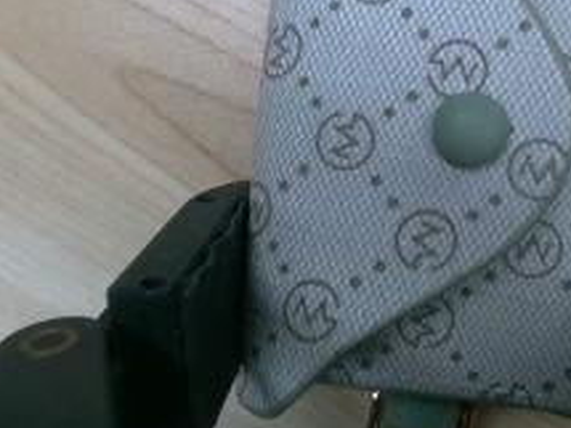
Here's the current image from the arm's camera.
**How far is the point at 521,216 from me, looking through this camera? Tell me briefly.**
72 mm.

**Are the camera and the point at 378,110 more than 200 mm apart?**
No.

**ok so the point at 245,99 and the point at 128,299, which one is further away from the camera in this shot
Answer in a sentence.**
The point at 245,99, it's more distant.

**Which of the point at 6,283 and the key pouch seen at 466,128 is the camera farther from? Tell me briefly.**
The point at 6,283, by depth.

